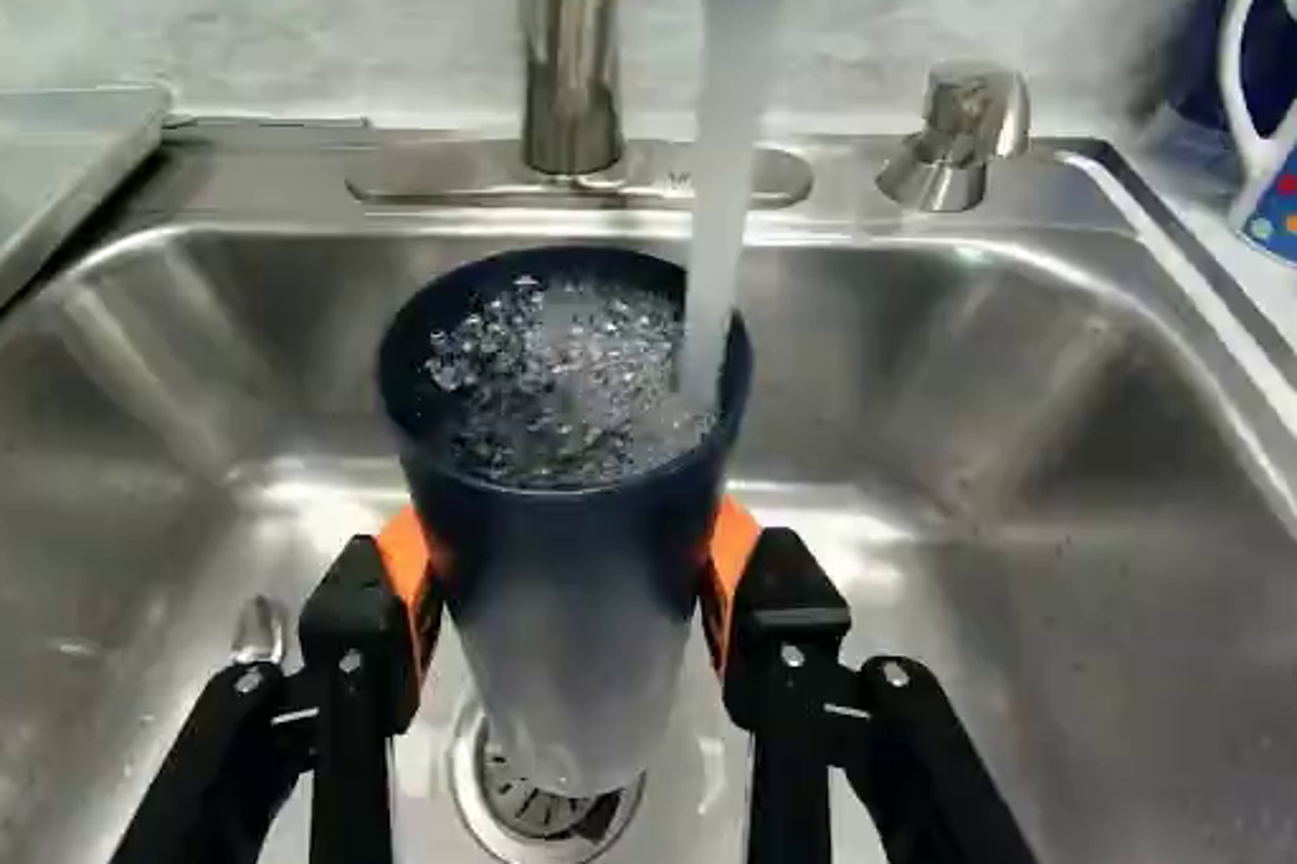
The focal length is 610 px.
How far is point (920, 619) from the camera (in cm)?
37.5
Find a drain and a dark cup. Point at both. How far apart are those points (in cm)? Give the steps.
Drain: pixel (528, 827), depth: about 33.2 cm
Dark cup: pixel (596, 713), depth: about 14.1 cm
Difference across the image: about 16.5 cm
Depth difference = 33.2 - 14.1 = 19.1 cm
Total distance = sqrt(difference across the image^2 + depth difference^2) = sqrt(16.5^2 + 19.1^2) = 25.2 cm
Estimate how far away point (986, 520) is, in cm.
35.8
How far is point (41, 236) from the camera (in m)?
0.294
